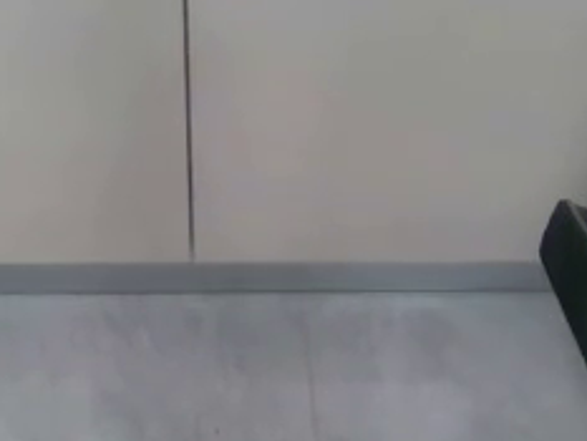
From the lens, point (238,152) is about 75.5 centimetres away.
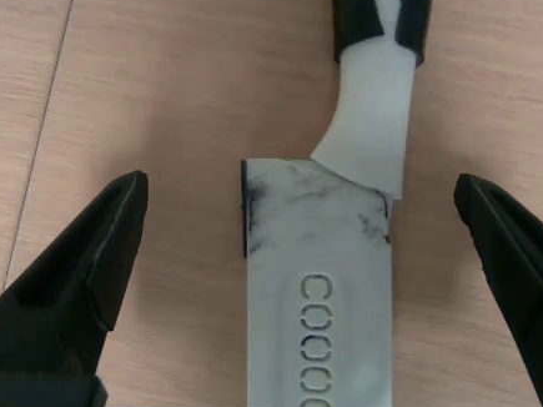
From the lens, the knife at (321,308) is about 13.7 centimetres away.
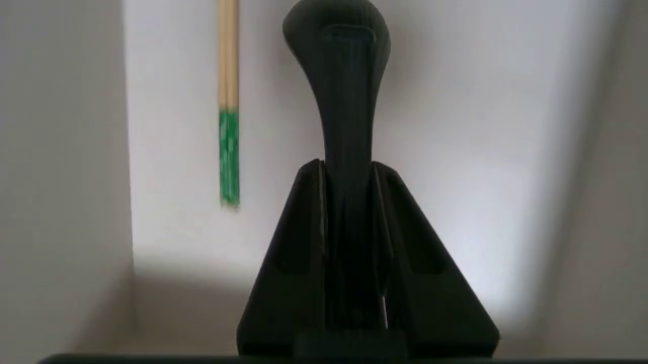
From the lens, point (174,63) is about 24.3 centimetres away.
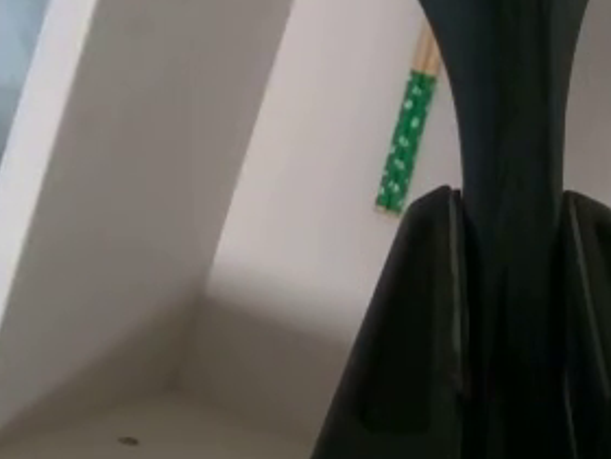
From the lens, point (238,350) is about 40.0 centimetres away.
